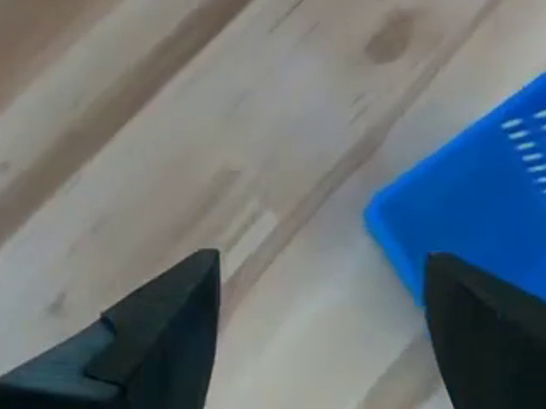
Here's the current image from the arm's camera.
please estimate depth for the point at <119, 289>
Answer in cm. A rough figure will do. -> around 27 centimeters
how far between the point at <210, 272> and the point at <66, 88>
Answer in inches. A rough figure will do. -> around 8 inches
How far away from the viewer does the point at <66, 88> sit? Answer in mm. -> around 262 millimeters
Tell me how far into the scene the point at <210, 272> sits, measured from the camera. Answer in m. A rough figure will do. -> around 0.10 meters
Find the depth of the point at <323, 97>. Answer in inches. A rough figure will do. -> around 11 inches
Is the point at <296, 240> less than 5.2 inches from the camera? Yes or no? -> no
